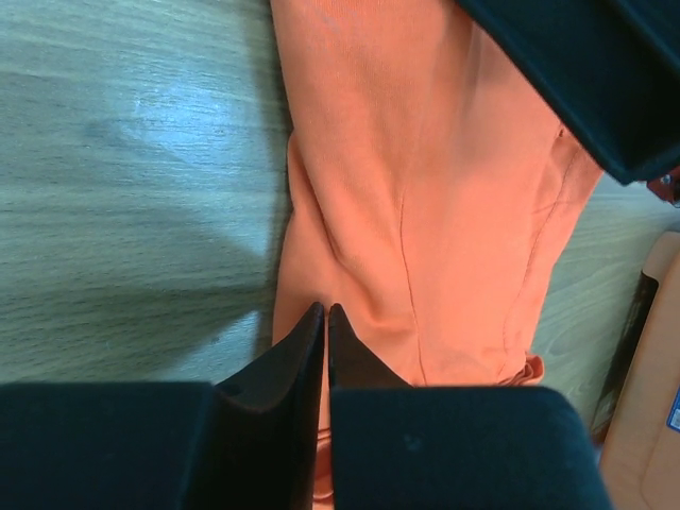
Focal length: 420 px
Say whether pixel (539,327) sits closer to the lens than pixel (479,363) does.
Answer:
No.
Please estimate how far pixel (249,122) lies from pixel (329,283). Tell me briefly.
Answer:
Roughly 6.3 cm in a straight line.
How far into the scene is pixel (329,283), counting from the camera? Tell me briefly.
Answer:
That's 15.5 cm.
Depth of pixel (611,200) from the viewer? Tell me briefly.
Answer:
33.8 cm, roughly.
